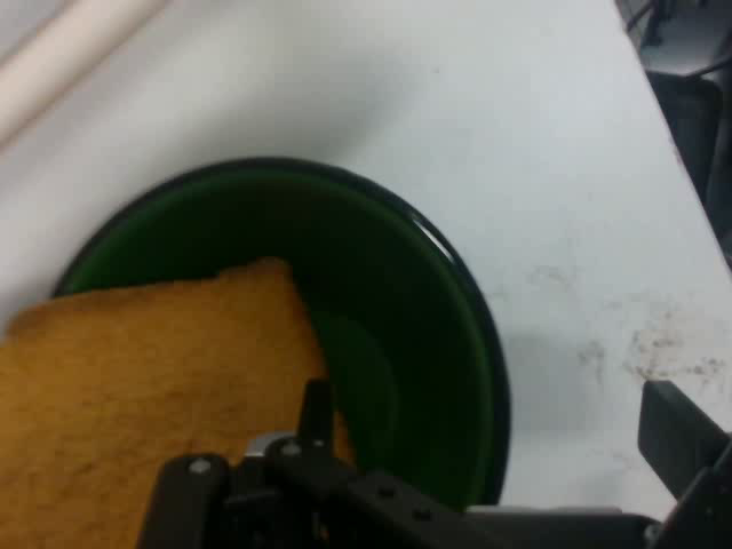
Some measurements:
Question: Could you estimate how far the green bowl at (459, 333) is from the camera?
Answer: 0.222 m

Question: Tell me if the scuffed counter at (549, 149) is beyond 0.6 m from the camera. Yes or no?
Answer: No

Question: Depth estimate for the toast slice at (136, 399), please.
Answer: 0.220 m

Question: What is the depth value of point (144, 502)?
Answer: 0.211 m

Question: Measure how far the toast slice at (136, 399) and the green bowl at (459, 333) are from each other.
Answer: 0.104 m

